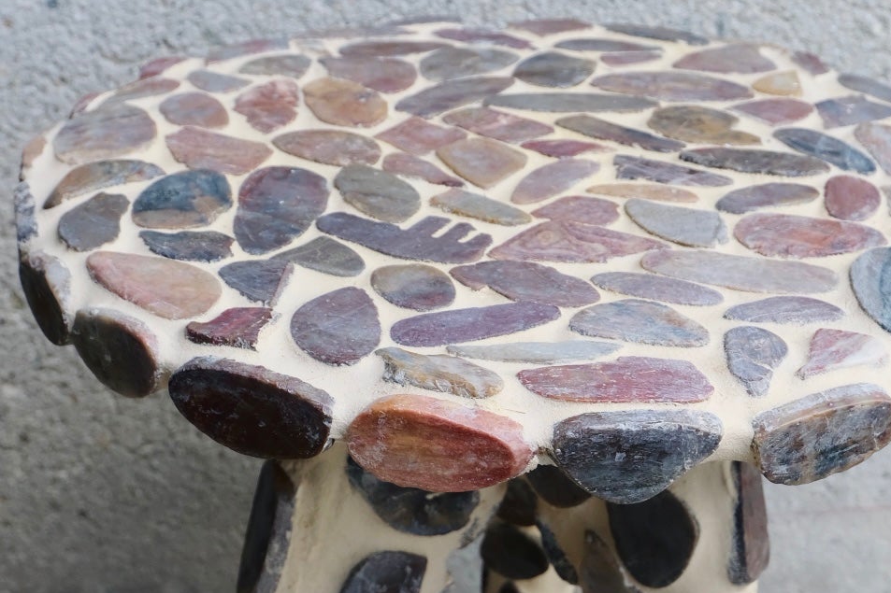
<question>How long is the maroon stone at (x=620, y=382) in actual size? Reply in plain English.</question>
<answer>Roughly 6.3cm at its longest.</answer>
<question>I'm curious how long the flat stone at (x=740, y=271) is. Reply in plain English.</question>
<answer>Roughly 6.9cm.</answer>
